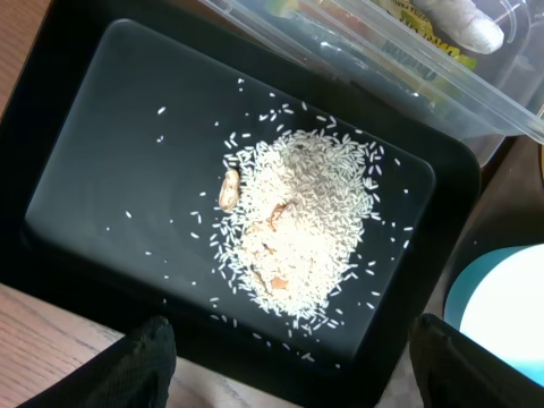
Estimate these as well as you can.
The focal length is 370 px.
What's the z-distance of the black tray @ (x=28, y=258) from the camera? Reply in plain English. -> Close to 24.1 centimeters.
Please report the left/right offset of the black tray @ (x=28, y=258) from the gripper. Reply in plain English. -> Best guess: 17.2 centimeters to the left.
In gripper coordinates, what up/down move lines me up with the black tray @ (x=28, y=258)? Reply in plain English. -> You'd move 6.6 centimeters down.
